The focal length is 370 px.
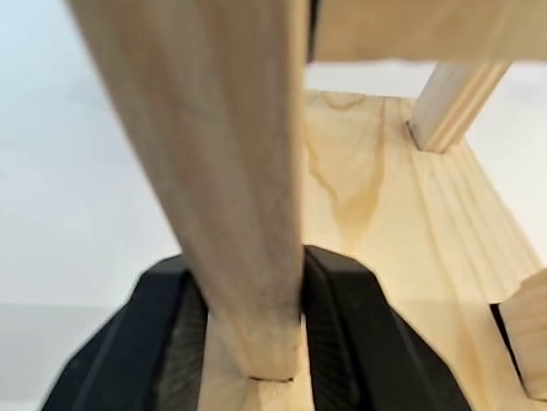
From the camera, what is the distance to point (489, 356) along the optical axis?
13.2 centimetres

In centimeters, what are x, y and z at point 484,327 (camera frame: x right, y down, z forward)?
(7.8, 4.5, 14.0)

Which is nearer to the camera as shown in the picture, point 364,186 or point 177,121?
point 177,121

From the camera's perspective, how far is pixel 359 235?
163 millimetres

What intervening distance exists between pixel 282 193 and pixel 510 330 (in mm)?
125

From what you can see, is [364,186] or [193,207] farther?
[364,186]

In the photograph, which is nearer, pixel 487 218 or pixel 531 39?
pixel 531 39

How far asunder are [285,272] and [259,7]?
0.144ft

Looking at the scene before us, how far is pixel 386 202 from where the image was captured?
0.185 meters

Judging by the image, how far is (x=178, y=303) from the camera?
6.4 cm

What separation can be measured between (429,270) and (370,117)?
4.88 inches

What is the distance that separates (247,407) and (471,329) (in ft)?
0.288

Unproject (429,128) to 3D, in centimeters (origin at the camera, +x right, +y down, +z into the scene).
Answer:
(9.1, -4.4, 23.3)

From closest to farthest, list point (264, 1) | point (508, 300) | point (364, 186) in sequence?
1. point (264, 1)
2. point (508, 300)
3. point (364, 186)

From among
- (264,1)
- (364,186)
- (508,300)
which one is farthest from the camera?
(364,186)

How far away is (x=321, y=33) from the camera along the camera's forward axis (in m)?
0.049

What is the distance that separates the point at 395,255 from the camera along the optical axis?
0.157m

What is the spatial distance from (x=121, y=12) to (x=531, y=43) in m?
0.050

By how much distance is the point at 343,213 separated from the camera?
0.568ft

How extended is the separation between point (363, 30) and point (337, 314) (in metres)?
0.042

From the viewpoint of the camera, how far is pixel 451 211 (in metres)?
0.192

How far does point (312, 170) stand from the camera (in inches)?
7.73

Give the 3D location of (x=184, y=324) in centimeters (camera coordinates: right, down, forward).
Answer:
(-1.6, 2.1, 6.4)
